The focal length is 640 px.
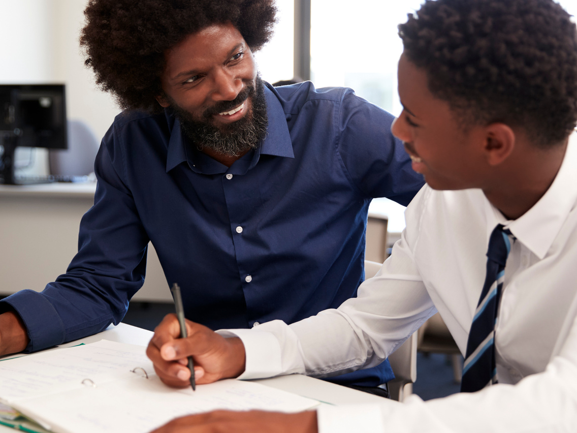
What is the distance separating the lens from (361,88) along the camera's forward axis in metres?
5.30

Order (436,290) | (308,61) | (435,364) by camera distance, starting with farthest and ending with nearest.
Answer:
(308,61) → (435,364) → (436,290)

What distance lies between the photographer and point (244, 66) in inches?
54.4

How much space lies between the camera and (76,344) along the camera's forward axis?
121 cm

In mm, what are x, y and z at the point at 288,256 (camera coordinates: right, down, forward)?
(1, 88, 1407)

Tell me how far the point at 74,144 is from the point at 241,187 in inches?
132

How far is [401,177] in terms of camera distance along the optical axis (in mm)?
1418

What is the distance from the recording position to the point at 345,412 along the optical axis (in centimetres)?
71

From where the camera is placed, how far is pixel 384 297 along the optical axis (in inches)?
44.6

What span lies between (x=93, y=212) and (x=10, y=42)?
3.85m

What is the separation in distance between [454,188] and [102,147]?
0.89m

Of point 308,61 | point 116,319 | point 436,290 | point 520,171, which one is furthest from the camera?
point 308,61

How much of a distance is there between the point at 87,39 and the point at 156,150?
313mm

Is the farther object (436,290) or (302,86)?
(302,86)

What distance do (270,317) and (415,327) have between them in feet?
1.22

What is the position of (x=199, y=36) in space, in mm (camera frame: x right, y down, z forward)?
(-190, -384, 1366)

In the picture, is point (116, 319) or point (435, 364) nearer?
point (116, 319)

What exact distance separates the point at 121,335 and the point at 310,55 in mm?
4262

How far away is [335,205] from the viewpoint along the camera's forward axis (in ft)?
4.76

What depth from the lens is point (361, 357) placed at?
1128 mm

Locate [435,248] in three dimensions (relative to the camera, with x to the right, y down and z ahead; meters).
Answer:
(0.25, 0.05, 1.07)

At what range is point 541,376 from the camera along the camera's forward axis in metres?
0.69
